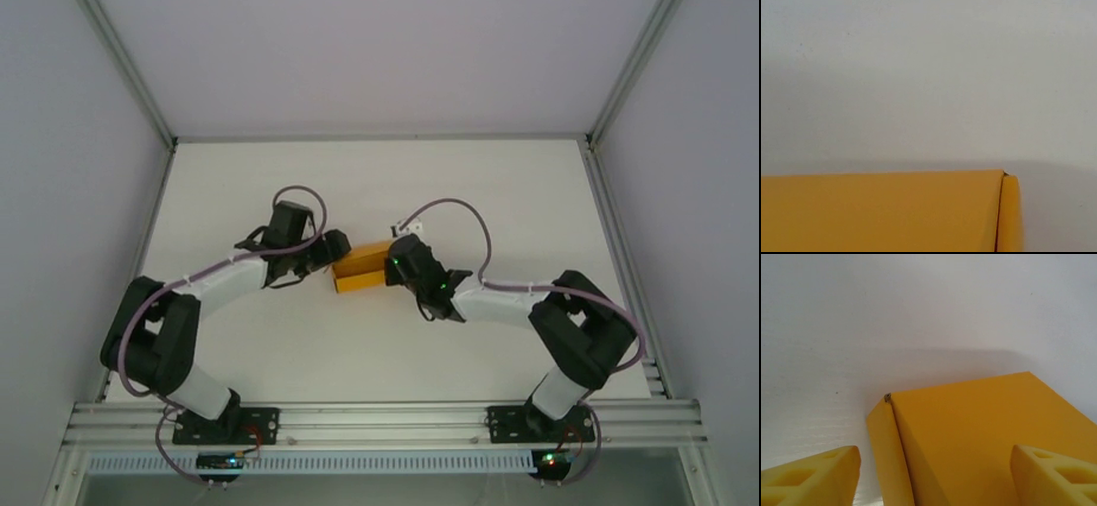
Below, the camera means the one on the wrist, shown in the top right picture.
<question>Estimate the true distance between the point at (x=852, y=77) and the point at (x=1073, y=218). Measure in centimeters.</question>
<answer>They're about 16.4 cm apart.</answer>
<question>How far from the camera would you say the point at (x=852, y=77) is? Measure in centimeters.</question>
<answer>Somewhere near 26.1 cm.</answer>
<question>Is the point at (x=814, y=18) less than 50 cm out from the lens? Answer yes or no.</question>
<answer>yes</answer>
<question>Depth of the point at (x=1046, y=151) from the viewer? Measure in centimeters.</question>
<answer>I'd say 19.7 cm.</answer>
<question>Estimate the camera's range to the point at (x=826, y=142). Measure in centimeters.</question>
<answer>It's 23.5 cm away.</answer>
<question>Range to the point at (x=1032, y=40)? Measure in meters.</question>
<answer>It's about 0.243 m away.</answer>
